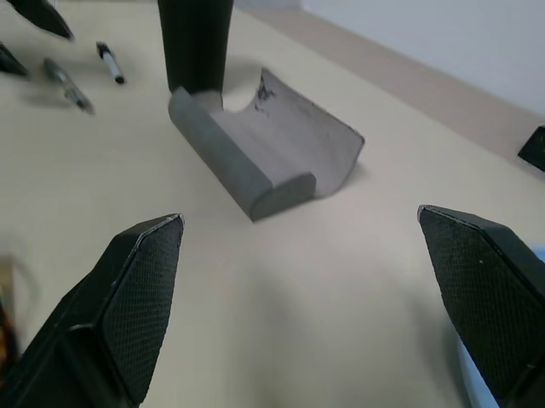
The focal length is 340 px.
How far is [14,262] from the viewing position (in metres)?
0.181

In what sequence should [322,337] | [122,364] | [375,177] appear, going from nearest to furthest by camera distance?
[122,364] < [322,337] < [375,177]

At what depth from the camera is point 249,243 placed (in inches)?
8.58

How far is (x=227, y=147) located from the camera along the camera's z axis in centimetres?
25.5

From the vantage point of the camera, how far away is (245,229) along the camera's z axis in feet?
0.743

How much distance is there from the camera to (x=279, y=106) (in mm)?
340

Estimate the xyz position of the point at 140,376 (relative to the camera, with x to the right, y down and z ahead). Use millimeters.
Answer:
(-26, 36, 68)

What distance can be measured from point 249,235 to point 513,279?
17.1 centimetres

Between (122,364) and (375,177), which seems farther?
(375,177)

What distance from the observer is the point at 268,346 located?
0.168m

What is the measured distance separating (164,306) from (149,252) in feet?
0.056

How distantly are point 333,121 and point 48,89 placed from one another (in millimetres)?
278

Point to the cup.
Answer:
[197,39]

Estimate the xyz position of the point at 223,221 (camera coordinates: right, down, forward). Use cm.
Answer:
(-3.0, 1.3, 23.0)

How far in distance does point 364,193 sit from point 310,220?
0.062m

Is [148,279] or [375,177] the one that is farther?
[375,177]

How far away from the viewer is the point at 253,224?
0.232 metres

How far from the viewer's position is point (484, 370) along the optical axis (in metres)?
0.072

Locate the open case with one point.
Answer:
(260, 161)
